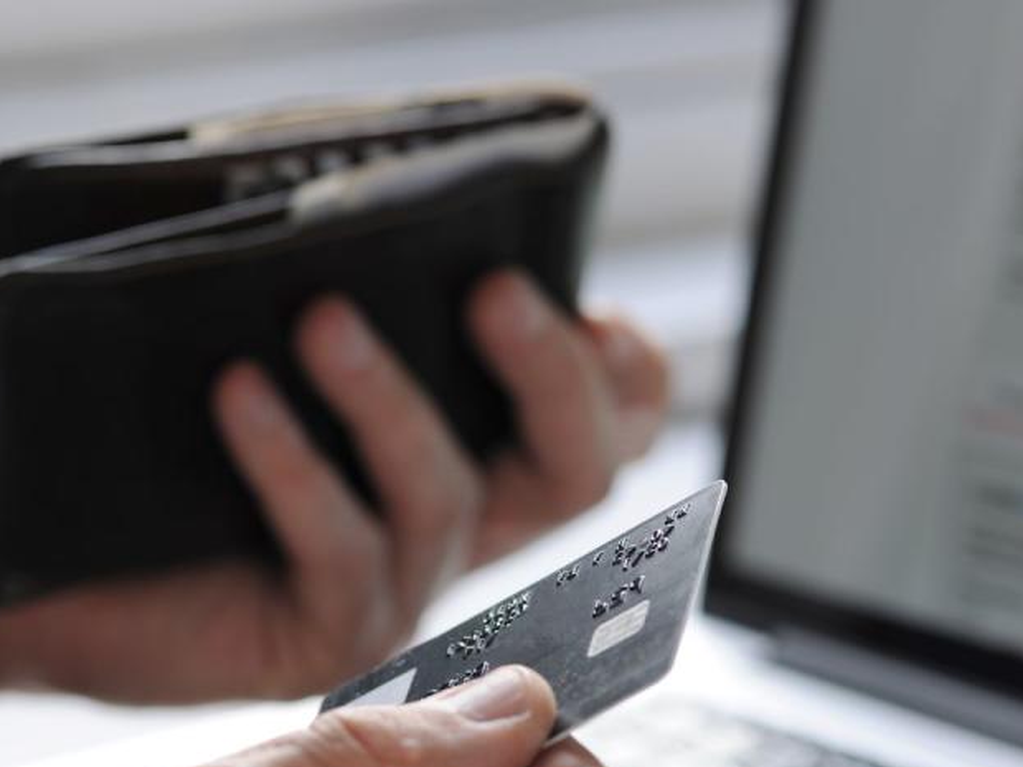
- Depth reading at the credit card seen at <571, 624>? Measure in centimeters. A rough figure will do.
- About 50 centimetres from the camera.
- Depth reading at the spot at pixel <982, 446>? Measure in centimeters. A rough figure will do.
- About 66 centimetres from the camera.
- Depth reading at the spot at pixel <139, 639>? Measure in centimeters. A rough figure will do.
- About 71 centimetres from the camera.
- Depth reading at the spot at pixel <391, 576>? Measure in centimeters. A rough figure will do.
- About 71 centimetres from the camera.
